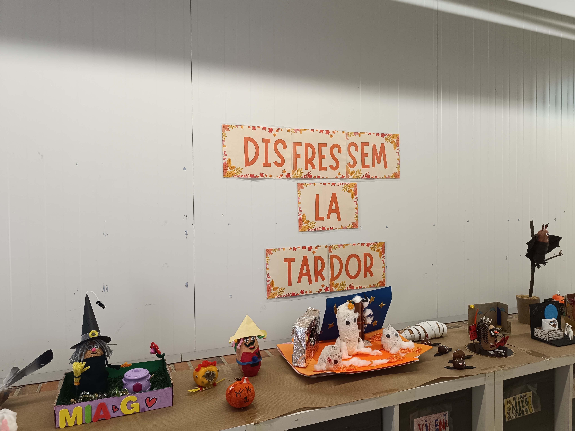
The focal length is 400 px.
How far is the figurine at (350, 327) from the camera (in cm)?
141.0
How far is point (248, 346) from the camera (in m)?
1.250
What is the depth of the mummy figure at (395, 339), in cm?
145.6
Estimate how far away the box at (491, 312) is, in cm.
167.5
